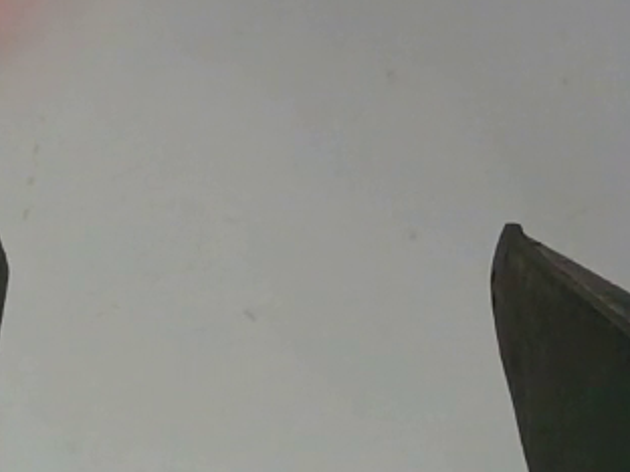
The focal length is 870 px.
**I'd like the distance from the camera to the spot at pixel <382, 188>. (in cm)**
Approx. 36.5 cm

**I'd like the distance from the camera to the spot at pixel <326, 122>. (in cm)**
Approx. 37.4 cm

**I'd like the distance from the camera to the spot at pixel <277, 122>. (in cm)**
Approx. 37.9 cm

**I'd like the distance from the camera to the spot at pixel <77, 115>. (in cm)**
Approx. 40.2 cm

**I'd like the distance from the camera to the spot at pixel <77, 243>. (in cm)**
Approx. 39.5 cm

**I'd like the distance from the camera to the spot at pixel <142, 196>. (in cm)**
Approx. 39.0 cm

